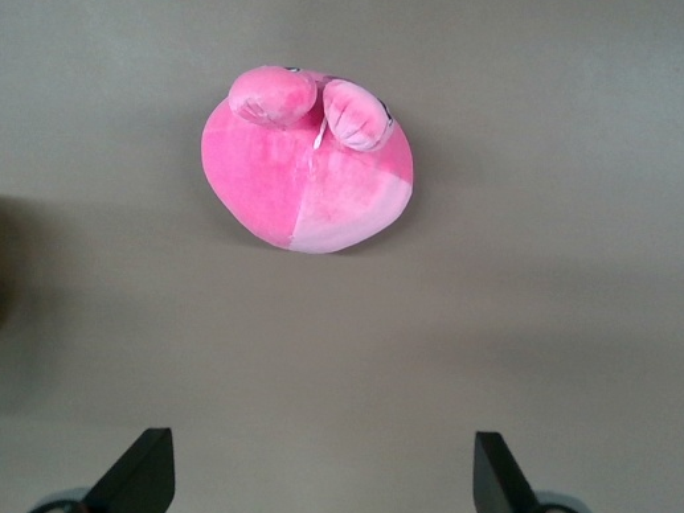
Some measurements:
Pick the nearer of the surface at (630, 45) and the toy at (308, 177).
The closer one is the toy at (308, 177).
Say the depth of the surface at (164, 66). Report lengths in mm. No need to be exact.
Estimated at 508 millimeters.
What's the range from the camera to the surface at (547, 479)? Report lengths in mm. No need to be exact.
591 millimeters or so.
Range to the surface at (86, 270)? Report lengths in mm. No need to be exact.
The depth is 558 millimeters.
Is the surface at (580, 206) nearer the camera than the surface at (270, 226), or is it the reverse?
The surface at (270, 226), I think.
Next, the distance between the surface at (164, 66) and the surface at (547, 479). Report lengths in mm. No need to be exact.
About 619 millimeters, straight-line.
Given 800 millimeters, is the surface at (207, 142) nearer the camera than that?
Yep.
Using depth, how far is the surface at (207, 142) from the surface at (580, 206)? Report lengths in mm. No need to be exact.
Best guess: 373 millimeters.
